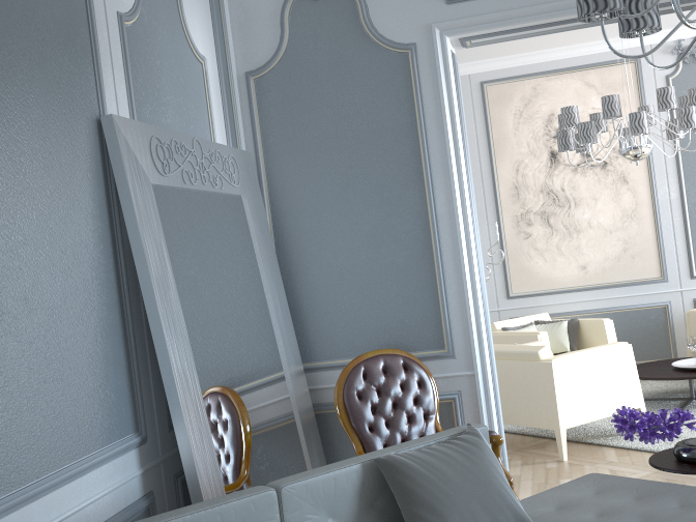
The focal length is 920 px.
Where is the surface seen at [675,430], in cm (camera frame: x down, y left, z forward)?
(59, -114, 321)

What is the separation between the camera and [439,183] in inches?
164

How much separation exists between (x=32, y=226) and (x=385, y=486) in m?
1.22

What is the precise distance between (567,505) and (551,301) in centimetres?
479

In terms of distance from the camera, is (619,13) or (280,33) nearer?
(619,13)

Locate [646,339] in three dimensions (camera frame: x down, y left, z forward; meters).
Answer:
(0.64, -2.44, 7.49)

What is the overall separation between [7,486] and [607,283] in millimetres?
6111

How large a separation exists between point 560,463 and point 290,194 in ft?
6.95

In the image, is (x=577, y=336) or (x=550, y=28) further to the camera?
(x=577, y=336)

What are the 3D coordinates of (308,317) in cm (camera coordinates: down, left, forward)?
(27, 19, 432)

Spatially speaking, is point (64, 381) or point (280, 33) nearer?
point (64, 381)

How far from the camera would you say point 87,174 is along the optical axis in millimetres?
2790

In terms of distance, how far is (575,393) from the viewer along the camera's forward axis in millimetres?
5138

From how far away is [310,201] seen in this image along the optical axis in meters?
4.30

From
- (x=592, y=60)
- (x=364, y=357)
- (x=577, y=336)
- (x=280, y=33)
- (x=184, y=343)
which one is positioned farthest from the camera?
(x=592, y=60)

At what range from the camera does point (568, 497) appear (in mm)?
3059

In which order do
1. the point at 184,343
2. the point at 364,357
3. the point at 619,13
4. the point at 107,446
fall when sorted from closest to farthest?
1. the point at 619,13
2. the point at 107,446
3. the point at 184,343
4. the point at 364,357

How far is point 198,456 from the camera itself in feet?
9.51

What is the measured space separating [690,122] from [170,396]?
163 inches

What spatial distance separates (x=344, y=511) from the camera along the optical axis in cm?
254

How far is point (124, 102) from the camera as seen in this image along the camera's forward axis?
122 inches

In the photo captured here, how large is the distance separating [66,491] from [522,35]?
294 cm

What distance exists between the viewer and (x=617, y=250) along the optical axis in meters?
7.52
